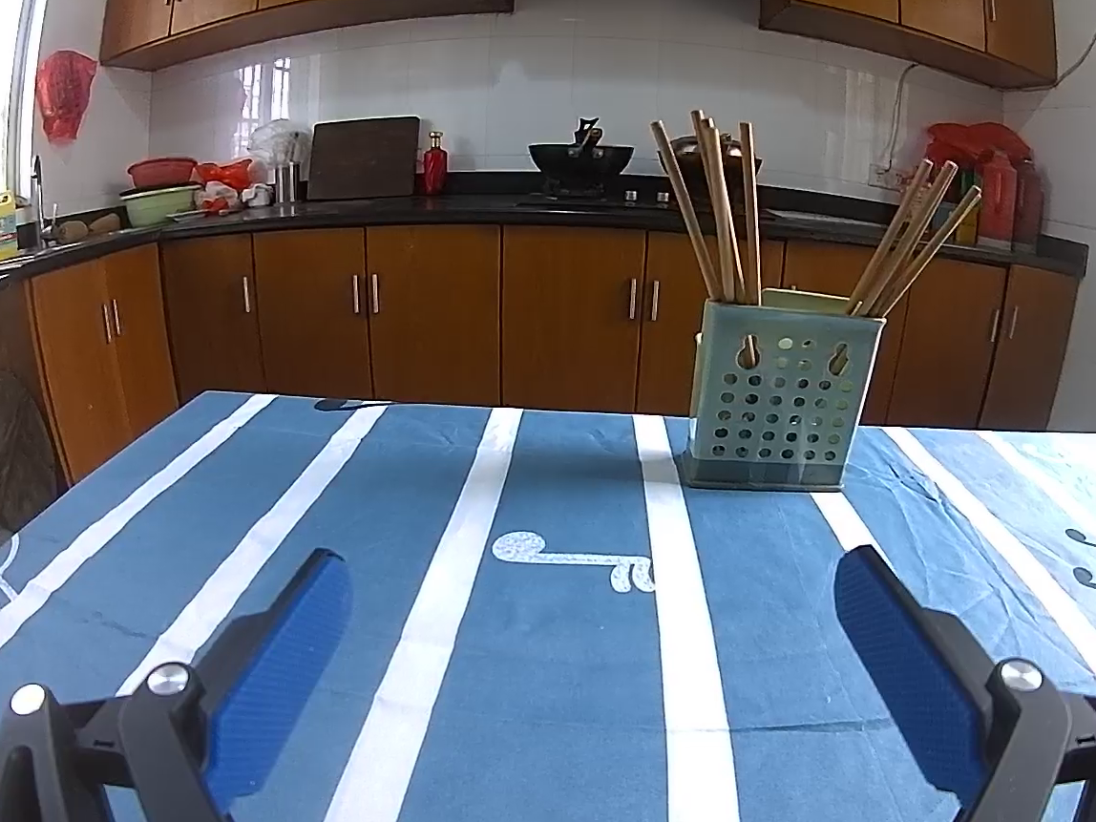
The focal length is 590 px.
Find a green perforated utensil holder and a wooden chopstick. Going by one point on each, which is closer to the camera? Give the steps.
Green perforated utensil holder: pixel (775, 401), depth ≈ 41.0 cm
Wooden chopstick: pixel (669, 164), depth ≈ 34.9 cm
Comparison: 34.9 < 41.0
Closer: wooden chopstick
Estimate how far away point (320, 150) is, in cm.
182.6
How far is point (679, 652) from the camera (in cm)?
27.2
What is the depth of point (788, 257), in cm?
149.6
